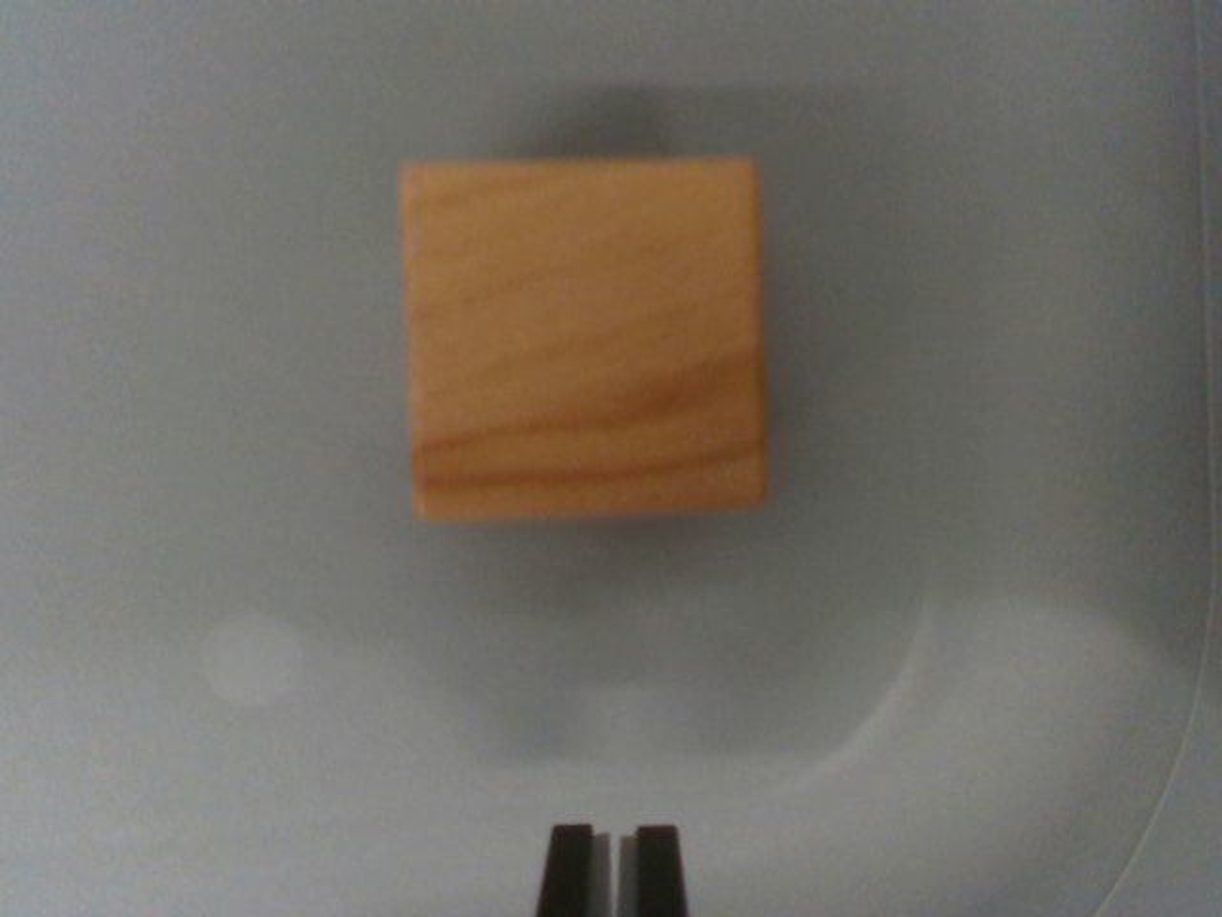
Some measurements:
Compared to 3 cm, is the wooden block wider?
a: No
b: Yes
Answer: b
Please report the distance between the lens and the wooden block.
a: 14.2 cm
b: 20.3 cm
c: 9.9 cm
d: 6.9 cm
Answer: a
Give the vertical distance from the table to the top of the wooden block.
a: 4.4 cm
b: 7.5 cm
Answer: a
